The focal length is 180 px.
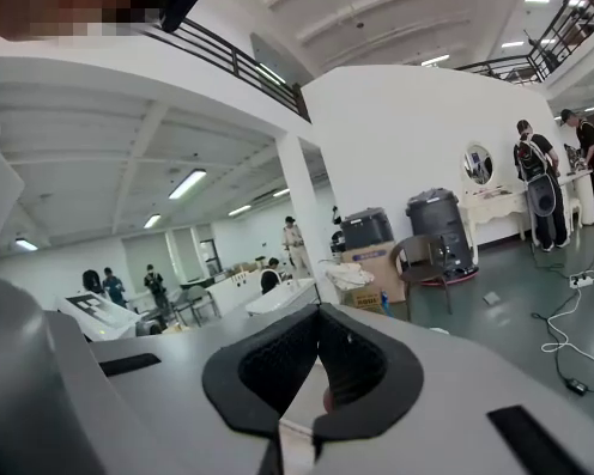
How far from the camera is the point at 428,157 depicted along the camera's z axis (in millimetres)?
1967

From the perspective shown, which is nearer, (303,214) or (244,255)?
(303,214)

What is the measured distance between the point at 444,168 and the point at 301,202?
80.33 inches

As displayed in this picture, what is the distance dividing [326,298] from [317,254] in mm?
555

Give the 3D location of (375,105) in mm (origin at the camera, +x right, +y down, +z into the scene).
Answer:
(1145, -1964, 2133)

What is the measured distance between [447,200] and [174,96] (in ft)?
8.480

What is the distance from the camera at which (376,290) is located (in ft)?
6.004

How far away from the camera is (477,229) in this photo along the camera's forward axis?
184.2 centimetres

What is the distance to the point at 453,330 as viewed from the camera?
103.0cm

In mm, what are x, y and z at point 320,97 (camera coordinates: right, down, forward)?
(353, -2384, 2543)

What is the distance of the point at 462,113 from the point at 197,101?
3.182 m

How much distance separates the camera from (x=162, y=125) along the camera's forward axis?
1490 mm

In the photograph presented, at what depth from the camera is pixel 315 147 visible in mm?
2733

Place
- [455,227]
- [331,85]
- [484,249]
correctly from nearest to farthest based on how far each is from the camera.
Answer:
[455,227] < [484,249] < [331,85]

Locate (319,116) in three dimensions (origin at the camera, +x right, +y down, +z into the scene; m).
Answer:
(0.340, -2.035, 2.640)

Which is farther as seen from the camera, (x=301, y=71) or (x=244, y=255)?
(x=244, y=255)

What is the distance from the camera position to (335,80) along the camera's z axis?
233.4 centimetres

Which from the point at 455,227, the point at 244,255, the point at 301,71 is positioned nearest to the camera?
the point at 455,227

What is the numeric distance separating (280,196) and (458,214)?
17.466 ft

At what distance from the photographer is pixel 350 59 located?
4065 millimetres

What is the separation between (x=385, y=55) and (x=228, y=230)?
27.041ft

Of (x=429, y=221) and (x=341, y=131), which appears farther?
(x=341, y=131)

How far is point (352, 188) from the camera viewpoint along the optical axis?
8.655 feet
